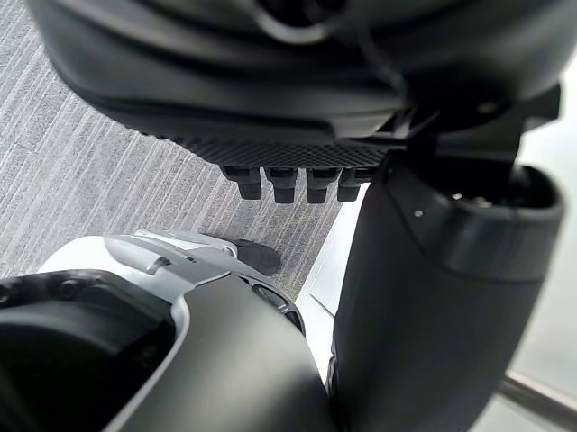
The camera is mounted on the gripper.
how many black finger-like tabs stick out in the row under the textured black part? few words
four tabs
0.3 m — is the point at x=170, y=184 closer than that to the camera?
No.
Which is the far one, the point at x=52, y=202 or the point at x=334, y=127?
The point at x=52, y=202 is further away.
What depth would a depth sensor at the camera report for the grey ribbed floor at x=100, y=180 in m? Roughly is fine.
Roughly 0.58 m from the viewpoint.
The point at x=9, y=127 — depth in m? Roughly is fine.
It's 0.56 m away.
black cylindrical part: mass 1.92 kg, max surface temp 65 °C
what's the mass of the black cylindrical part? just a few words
1.92 kg
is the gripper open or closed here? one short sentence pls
I can't tell from this view whether it's open or closed.
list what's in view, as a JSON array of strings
["black rounded part with textured underside", "black finger-like tabs", "black cylindrical part", "silver-grey robot body part", "grey striped floor", "white surface"]
